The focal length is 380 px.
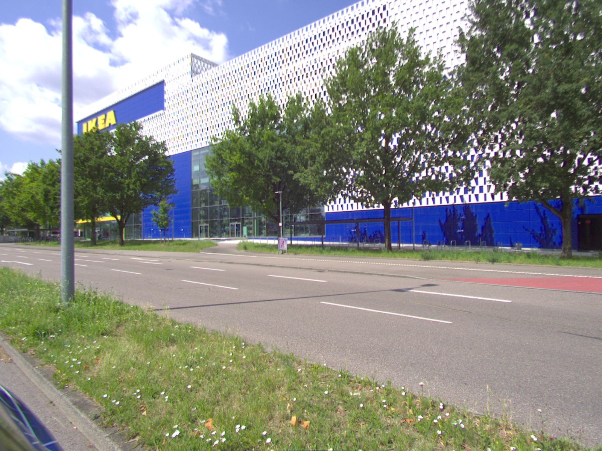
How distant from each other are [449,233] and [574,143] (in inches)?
841

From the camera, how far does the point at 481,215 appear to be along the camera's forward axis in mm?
35445

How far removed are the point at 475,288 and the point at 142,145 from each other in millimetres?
45150

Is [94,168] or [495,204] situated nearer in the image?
[495,204]

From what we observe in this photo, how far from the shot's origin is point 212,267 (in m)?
19.7

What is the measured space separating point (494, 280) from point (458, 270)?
3176mm

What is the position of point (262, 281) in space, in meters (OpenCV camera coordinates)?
(-1.33, 1.89, 13.13)

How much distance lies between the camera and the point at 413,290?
1066 centimetres

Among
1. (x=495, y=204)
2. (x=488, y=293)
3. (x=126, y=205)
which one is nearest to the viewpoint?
(x=488, y=293)

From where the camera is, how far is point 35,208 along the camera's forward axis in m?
58.6

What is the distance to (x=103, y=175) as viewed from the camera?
1667 inches

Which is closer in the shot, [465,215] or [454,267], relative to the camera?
[454,267]

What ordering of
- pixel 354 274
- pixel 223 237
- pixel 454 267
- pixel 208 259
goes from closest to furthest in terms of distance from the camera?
pixel 354 274 → pixel 454 267 → pixel 208 259 → pixel 223 237

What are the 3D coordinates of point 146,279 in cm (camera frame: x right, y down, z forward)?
(-538, 183, 1334)

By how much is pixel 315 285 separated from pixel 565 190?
1740 cm

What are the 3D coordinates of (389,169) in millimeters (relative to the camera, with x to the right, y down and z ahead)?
(6107, -3724, 25458)

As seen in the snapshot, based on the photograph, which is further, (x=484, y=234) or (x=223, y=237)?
(x=223, y=237)

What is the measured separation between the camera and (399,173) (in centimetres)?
2541

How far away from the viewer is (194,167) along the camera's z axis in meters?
66.3

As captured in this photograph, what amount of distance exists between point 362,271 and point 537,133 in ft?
33.6

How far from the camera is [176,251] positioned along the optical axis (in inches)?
1390

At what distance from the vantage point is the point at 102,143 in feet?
151

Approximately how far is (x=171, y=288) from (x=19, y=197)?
6969 centimetres
